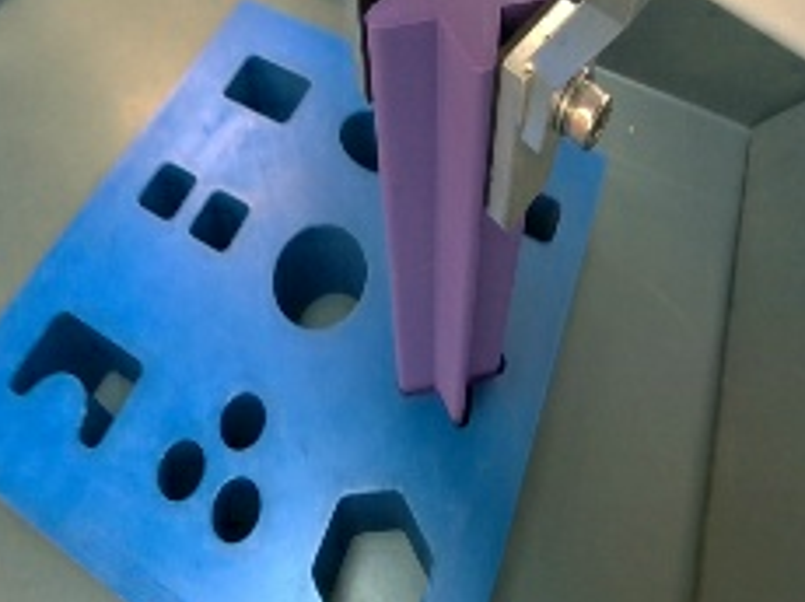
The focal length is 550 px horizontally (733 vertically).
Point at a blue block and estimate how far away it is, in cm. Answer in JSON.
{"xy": [162, 400], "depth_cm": 22.3}
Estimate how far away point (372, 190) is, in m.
0.269
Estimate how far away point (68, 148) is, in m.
0.348
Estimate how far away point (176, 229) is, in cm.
26.0
